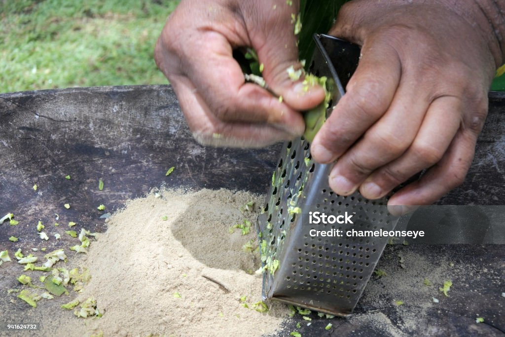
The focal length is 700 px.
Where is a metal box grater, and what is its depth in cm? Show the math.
Pixel: (308, 192)
Edges: (314, 310), (327, 37)
Apparent span = √((327 - 314)² + (310 - 37)²) = 273 px
Actual span ≈ 20.0 cm
Depth = focal length × actual span / apparent span = 700 × 20.0 / 273 = 51.3 cm
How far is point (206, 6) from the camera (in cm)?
47.7
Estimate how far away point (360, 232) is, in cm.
49.8
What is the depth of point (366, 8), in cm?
48.9
